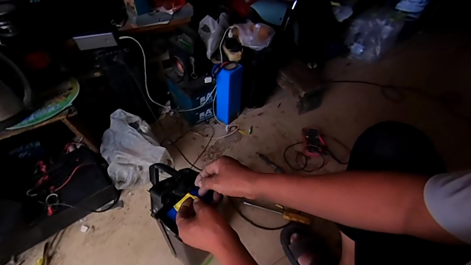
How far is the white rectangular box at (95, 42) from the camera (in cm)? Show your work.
Opposite edges: (76, 43), (115, 38)
Real size ≈ 12.6 cm
Apparent size = √((115 - 76)² + (43 - 38)²) = 39 px
Focal length ≈ 250 px
Distance from the camera = focal length · real size / apparent size = 250 · 12.6 / 39 = 80.8 cm
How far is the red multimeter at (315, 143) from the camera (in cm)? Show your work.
Opposite edges: (313, 128), (313, 156)
Real size ≈ 11.9 cm
Apparent size = 156 - 128 = 28 px
Distance from the camera = focal length · real size / apparent size = 250 · 11.9 / 28 = 106.2 cm
